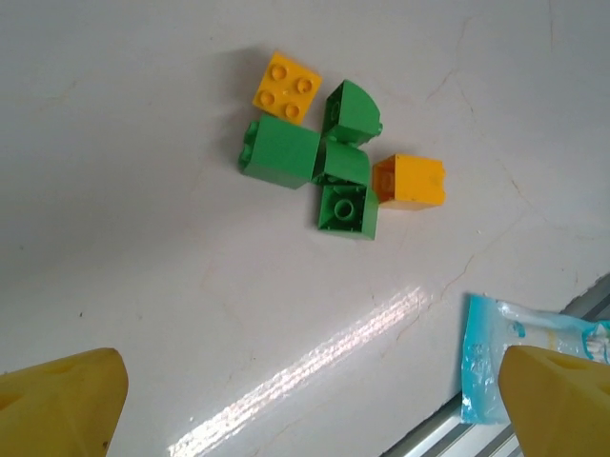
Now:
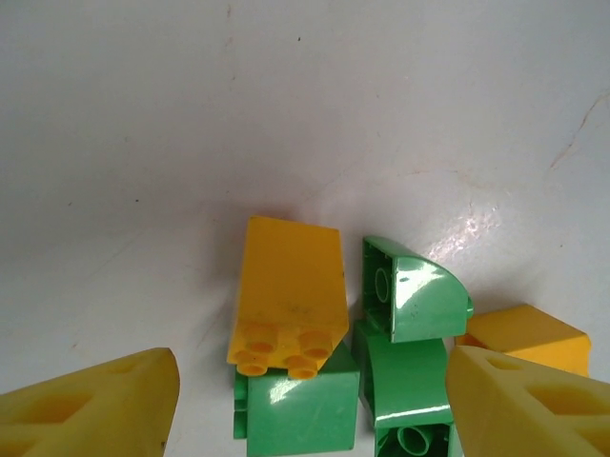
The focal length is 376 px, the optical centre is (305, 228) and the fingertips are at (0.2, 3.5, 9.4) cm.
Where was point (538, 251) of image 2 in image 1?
[421, 141]
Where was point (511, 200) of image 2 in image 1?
[407, 108]
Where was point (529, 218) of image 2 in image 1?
[416, 122]
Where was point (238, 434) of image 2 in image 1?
[247, 152]
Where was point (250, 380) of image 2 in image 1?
[261, 116]
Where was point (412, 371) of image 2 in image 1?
[348, 154]
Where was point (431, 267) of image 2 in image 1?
[361, 90]
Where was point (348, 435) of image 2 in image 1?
[309, 170]
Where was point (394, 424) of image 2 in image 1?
[335, 189]
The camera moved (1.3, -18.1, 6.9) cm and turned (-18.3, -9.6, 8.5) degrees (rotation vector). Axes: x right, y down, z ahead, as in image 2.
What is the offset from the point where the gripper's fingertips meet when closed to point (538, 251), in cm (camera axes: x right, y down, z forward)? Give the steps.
Same point in image 1: (421, 141)
Lens distortion: small
Corrected for the turn = (421, 141) rotated by (18.3, 9.6, -8.5) degrees = (491, -40)
Parallax in y = -40 − 251 = -291 px
Pixels from centre = -40 − 228 = -268 px
Depth = (focal length × move down − pixels from centre × move ahead) / parallax = (376 × (-18.1) − (-268) × 6.9) / (-291) = (-6805.6 − (-1849.2)) / (-291) = -4956.4 / (-291) = 17.0 cm
Right of the camera = (x − centre x) × depth / focal length = (538 − 305) × 17.0 / 376 = 10.5 cm
Down from the camera = (y − centre y) × depth / focal length = (251 − 228) × 17.0 / 376 = 1.0 cm
Offset = (right, down, depth) − fingertips = (10.5, 1.0, 17.0) − (0.2, 3.5, 9.4) = (10.3, -2.5, 7.6) cm
Between the fingers? no
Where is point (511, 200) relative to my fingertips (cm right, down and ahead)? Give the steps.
Same point in image 1: (407, 108)
Lens distortion: small
Corrected for the turn = (407, 108) rotated by (18.3, 9.6, -8.5) degrees = (472, -84)
Parallax in y = -84 − 200 = -284 px
Pixels from centre = -84 − 228 = -312 px
Depth = (focal length × move down − pixels from centre × move ahead) / parallax = (376 × (-18.1) − (-312) × 6.9) / (-284) = (-6805.6 − (-2152.8)) / (-284) = -4652.8 / (-284) = 16.4 cm
Right of the camera = (x − centre x) × depth / focal length = (511 − 305) × 16.4 / 376 = 9.0 cm
Down from the camera = (y − centre y) × depth / focal length = (200 − 228) × 16.4 / 376 = -1.2 cm
Offset = (right, down, depth) − fingertips = (9.0, -1.2, 16.4) − (0.2, 3.5, 9.4) = (8.8, -4.7, 7.0) cm
Between the fingers? no
